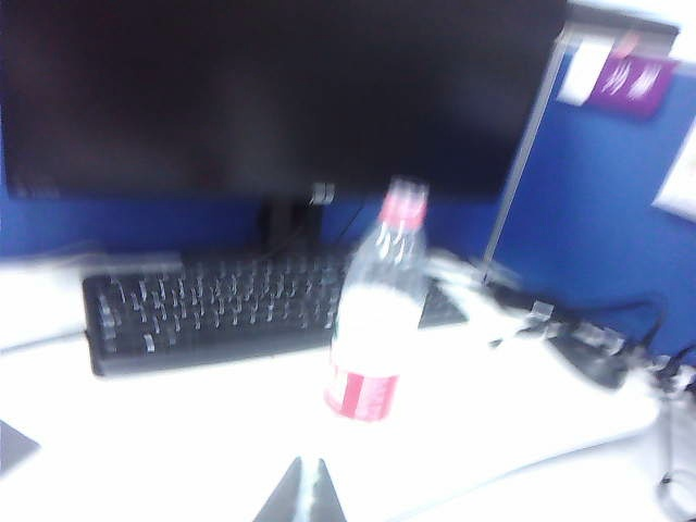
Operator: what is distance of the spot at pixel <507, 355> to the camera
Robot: 0.585 metres
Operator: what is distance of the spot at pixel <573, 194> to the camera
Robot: 0.834 metres
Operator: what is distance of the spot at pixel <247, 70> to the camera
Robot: 0.472 metres
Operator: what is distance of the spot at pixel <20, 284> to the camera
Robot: 0.538 metres
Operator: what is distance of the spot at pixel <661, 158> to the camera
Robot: 0.699 metres
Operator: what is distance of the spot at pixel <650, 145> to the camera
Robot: 0.714 metres
